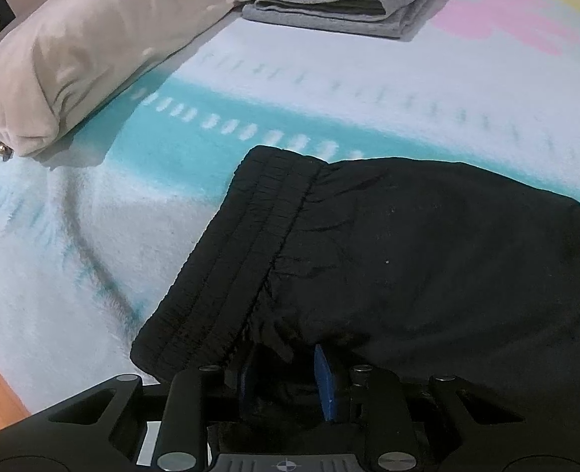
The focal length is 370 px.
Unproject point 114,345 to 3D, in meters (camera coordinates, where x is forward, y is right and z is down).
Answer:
(0.175, -0.093, 0.056)

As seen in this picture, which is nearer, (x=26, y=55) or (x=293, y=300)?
(x=293, y=300)

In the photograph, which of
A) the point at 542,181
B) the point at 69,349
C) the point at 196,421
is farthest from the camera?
the point at 542,181

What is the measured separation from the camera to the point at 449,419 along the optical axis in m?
0.070

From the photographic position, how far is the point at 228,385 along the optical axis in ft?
0.315

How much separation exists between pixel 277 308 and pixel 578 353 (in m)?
0.136

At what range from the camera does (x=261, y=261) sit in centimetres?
15.6

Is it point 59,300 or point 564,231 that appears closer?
point 564,231

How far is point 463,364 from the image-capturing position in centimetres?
12.9

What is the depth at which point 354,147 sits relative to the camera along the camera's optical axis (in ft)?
0.759

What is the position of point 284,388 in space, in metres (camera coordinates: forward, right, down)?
(0.136, -0.002, 0.059)

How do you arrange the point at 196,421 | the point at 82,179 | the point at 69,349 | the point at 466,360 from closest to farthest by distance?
the point at 196,421 → the point at 466,360 → the point at 69,349 → the point at 82,179

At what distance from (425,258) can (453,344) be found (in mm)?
37

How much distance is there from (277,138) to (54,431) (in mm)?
217

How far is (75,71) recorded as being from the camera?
9.53 inches

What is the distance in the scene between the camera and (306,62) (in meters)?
0.292

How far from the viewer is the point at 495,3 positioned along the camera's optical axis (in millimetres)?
341

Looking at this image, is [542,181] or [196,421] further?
[542,181]

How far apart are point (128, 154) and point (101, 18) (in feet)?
0.449

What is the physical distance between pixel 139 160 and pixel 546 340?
0.266 meters

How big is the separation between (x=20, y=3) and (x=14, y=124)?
0.378m

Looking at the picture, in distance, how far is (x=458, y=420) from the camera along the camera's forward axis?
67mm

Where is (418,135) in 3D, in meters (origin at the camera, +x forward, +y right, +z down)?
(0.233, 0.085, -0.068)
